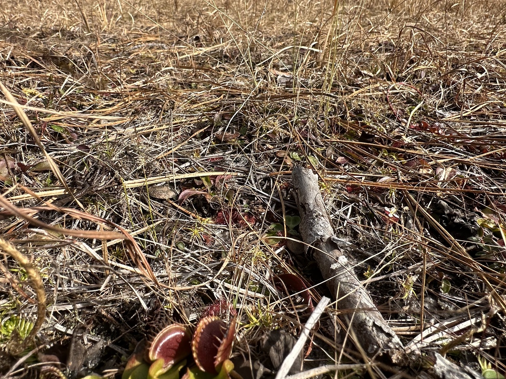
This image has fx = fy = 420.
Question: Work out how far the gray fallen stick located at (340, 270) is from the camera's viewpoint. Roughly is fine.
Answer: About 22cm

